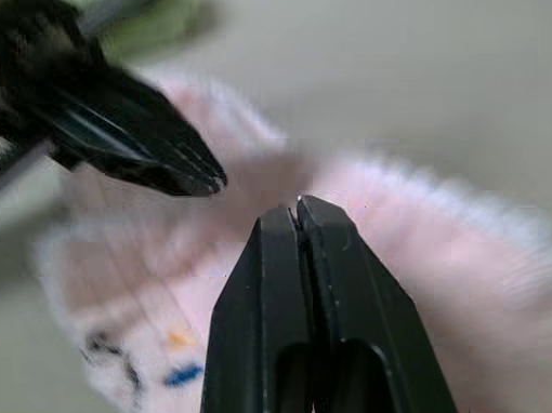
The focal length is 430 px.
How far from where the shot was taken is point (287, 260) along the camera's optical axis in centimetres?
7.1

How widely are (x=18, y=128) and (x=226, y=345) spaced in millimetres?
121

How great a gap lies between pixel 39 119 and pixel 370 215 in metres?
0.111

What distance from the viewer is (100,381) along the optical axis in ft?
0.544

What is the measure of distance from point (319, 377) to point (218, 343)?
0.62 inches

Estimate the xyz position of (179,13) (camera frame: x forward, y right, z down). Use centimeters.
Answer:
(39.2, -9.2, -18.3)

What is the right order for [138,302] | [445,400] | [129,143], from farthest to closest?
[138,302] → [129,143] → [445,400]

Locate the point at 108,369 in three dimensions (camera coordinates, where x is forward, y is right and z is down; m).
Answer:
(0.162, -0.064, 0.062)

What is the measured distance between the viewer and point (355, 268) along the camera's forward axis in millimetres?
69

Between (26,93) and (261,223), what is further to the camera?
(26,93)

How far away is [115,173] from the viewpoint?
13.3 centimetres

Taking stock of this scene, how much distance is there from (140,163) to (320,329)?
3.16 inches

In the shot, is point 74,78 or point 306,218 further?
point 74,78

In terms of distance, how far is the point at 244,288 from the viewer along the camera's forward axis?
0.228 feet

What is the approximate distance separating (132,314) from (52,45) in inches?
3.87

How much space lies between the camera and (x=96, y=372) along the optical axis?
167 millimetres

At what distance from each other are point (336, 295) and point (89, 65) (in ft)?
0.397

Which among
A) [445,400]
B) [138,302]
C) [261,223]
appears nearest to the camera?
[445,400]

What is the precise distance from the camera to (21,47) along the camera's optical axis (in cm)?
12.5

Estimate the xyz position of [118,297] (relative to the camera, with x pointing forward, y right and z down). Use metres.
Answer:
(0.168, -0.062, 0.036)

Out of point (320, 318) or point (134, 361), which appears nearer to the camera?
point (320, 318)

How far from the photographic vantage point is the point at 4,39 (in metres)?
0.123

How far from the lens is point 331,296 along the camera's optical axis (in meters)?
0.064
